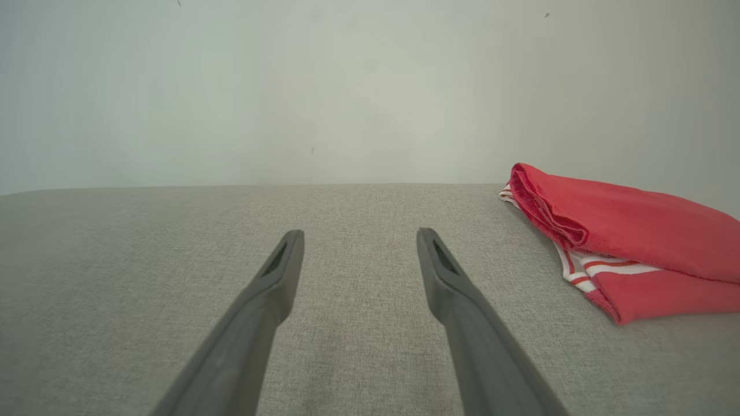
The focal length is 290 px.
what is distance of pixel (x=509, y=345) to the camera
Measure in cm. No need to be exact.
approx. 6 centimeters
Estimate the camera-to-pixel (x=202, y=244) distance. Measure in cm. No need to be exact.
approx. 25 centimeters
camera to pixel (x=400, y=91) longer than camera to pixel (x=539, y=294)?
yep
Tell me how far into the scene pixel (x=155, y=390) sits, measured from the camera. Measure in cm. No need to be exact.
approx. 14 centimeters
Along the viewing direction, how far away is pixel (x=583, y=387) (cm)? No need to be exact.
approx. 14 centimeters
